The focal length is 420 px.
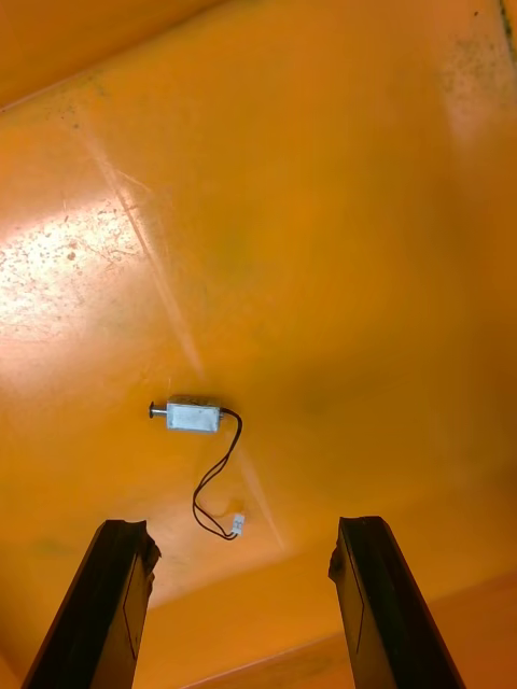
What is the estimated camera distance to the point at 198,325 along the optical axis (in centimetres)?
16.9

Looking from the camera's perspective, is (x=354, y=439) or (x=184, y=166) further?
(x=354, y=439)

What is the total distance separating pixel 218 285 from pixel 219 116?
2.43 inches

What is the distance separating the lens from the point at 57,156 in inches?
6.10

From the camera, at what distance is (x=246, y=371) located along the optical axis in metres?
0.17

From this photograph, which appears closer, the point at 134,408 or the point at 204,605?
the point at 134,408

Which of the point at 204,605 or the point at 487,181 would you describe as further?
the point at 204,605

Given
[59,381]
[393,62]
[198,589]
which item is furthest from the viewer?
[198,589]

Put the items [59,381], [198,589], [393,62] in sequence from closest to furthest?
[393,62]
[59,381]
[198,589]

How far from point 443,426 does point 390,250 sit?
0.08 meters

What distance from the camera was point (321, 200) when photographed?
0.16m

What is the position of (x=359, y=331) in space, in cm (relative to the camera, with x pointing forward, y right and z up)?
(17.1, 4.5, 0.1)

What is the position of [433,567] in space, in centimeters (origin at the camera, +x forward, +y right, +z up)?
(19.6, 8.7, -10.9)

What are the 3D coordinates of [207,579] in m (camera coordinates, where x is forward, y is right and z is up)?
(0.194, -0.019, -0.114)

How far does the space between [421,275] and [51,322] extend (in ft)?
0.49

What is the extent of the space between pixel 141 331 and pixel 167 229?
0.04 meters

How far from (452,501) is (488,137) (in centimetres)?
15.2

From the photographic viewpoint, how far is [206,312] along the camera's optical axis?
16.8cm

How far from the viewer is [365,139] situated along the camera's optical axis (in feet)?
0.51

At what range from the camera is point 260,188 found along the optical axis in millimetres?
159

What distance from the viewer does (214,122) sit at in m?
0.15

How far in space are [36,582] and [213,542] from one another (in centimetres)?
8.5

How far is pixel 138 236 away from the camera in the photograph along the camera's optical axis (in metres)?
0.16
